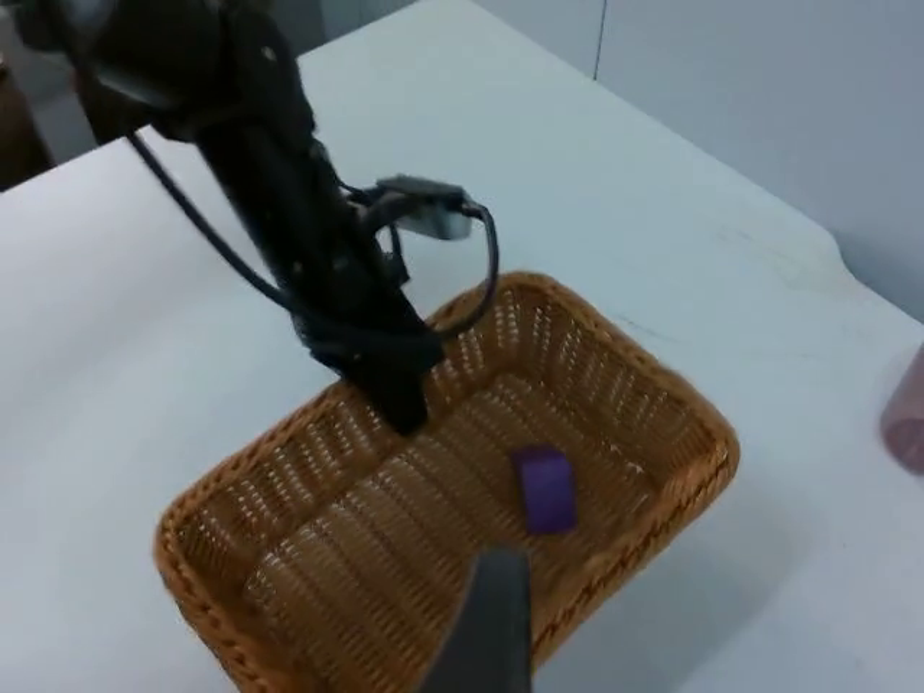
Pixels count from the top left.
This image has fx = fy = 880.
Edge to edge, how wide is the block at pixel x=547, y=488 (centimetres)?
3 cm
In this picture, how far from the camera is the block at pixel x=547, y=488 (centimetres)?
54 cm
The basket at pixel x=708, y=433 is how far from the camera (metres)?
0.53 m
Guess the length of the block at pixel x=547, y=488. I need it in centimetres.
6 cm
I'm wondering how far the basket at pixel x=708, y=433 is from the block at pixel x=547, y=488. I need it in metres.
0.10 m
